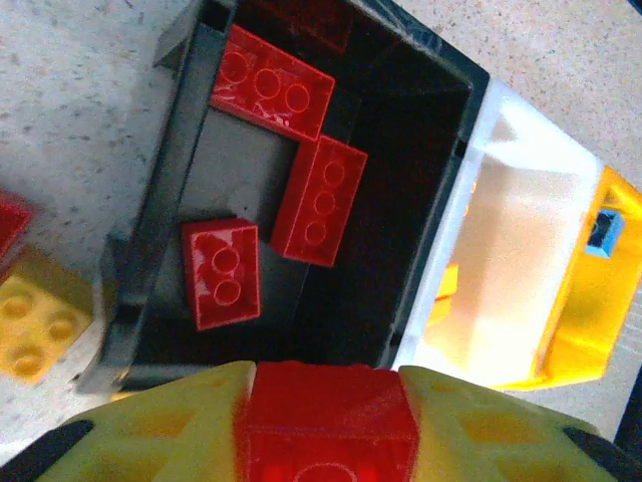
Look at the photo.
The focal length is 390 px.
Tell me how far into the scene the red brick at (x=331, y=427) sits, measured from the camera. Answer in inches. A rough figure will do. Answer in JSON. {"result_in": 3}
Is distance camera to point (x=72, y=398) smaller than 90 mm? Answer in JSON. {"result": false}
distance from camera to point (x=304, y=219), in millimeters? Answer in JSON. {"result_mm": 202}
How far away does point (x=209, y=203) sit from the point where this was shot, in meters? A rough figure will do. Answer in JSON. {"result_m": 0.20}
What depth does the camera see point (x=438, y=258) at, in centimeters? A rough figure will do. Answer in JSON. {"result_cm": 18}
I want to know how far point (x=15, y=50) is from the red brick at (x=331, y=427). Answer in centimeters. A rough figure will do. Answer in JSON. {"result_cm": 18}
